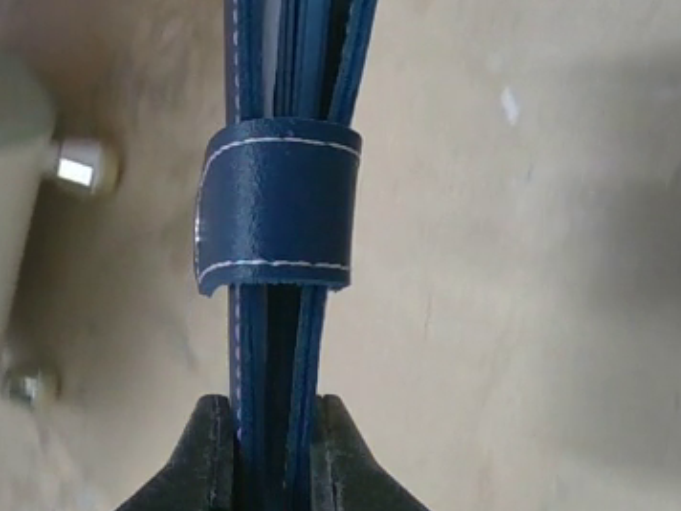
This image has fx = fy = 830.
Which of these is closer to the viewer: the surface at (56, 498) or the card holder at (284, 199)? Answer in a sentence.
Answer:
The card holder at (284, 199) is in front.
distance from camera to the surface at (542, 23)? Answer in a sentence.
Answer:
The surface at (542, 23) sits about 24.0 cm away.
Could you figure out which of the surface at (615, 131) and the surface at (372, 311) is farther away? Answer in a sentence.
Answer:
The surface at (372, 311) is the farther one.
how much farther is the surface at (373, 87) compared to the surface at (651, 332)
Answer in a sentence.
Answer:
The gap is 6.5 cm.
Quick one: depth of the surface at (559, 129)? Tell me briefly.
Answer:
Somewhere near 23.6 cm.
How far off is the card holder at (284, 199) from the surface at (542, 23)? Tell me briefly.
Answer:
approx 15.4 cm
